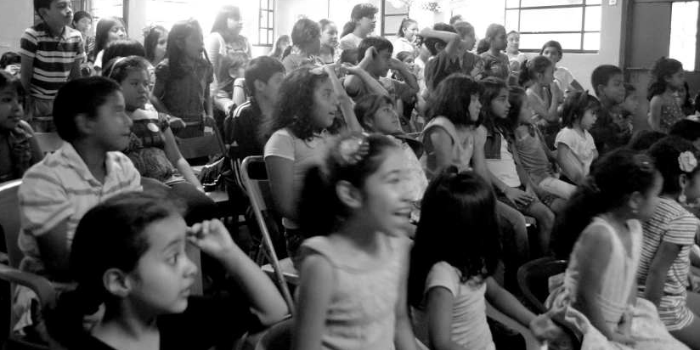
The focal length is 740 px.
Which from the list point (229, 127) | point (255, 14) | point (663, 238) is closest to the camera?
point (663, 238)

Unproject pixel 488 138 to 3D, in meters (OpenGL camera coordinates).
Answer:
(0.72, 0.19, -3.87)

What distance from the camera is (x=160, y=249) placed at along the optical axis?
4.23ft

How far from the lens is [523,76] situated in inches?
225

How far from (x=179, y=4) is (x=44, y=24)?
8.22 metres

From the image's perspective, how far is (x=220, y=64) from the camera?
17.6 ft

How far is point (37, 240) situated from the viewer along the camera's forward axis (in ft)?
6.17

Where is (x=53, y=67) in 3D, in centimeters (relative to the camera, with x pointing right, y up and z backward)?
(-164, 59, -409)

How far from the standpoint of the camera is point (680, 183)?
2.90 meters

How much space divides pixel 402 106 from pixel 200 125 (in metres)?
1.67

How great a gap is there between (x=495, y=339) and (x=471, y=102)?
1.27 meters

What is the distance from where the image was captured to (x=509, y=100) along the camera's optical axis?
4.10m

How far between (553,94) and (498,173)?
1999mm

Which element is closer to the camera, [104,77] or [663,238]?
[104,77]

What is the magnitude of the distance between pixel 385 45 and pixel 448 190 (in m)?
3.13

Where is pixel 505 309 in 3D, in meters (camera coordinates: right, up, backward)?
(0.45, -0.39, -2.14)

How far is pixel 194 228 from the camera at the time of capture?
4.57 feet

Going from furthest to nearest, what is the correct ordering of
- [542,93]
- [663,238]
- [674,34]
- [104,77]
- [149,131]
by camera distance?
1. [674,34]
2. [542,93]
3. [149,131]
4. [663,238]
5. [104,77]

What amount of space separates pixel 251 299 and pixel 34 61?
3.17m

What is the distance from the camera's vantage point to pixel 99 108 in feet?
6.75

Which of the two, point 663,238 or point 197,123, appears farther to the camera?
point 197,123

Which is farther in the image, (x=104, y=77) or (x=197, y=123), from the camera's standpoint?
(x=197, y=123)

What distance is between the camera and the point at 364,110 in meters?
3.65
